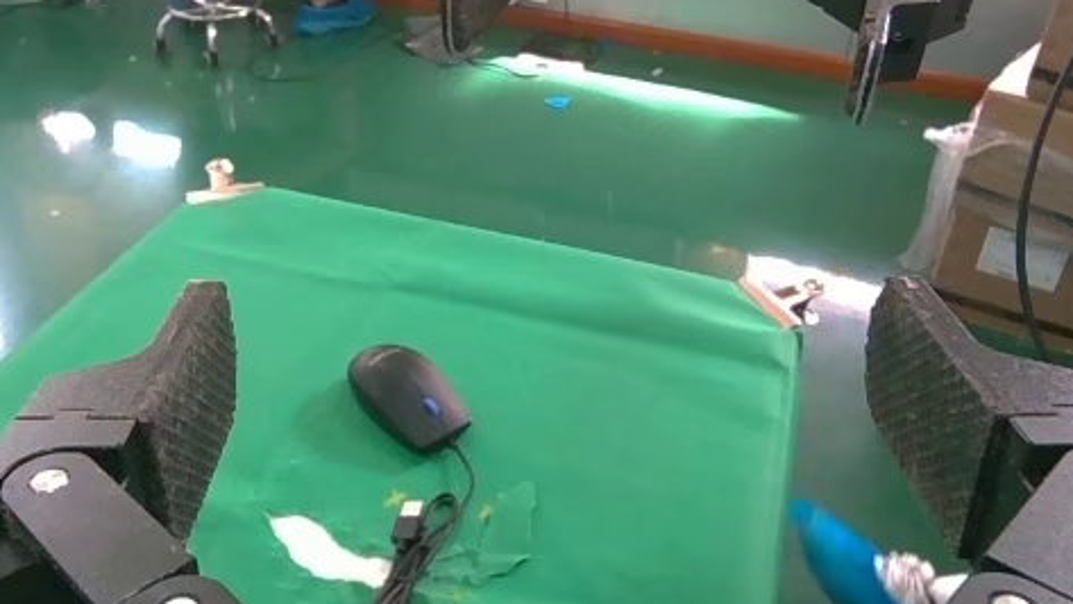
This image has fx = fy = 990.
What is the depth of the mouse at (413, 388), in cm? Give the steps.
Physical size: about 5.7 cm
Opposite edges: (378, 424), (436, 366)
Size in pixels = sqrt((436 - 378)^2 + (424 - 366)^2) = 82 px
Distance = focal length * physical size / size in pixels = 990 * 5.7 / 82 = 68.8 cm
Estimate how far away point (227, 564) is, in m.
0.583
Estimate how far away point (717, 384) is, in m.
0.723
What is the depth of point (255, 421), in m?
0.678
